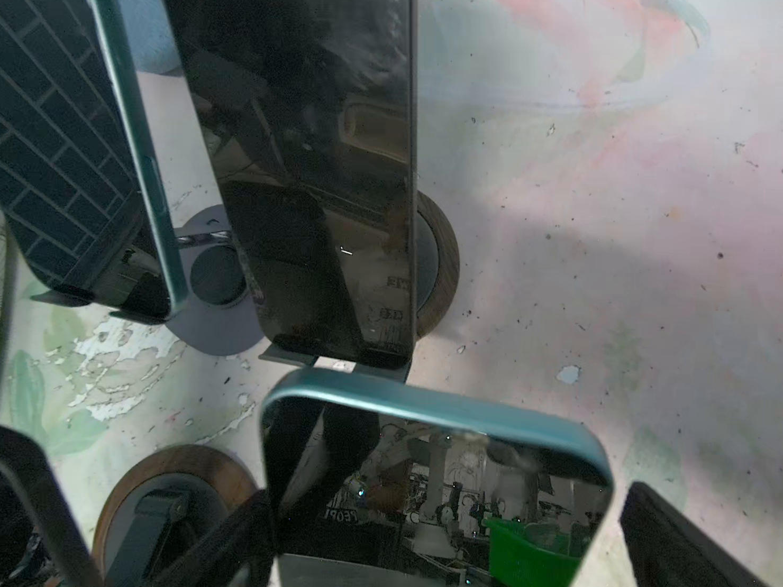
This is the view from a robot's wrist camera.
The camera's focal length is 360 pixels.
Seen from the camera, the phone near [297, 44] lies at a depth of 9.6 cm.
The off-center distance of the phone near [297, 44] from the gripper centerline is 3.8 cm to the left.
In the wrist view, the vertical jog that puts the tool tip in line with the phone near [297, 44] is 10.2 cm up.
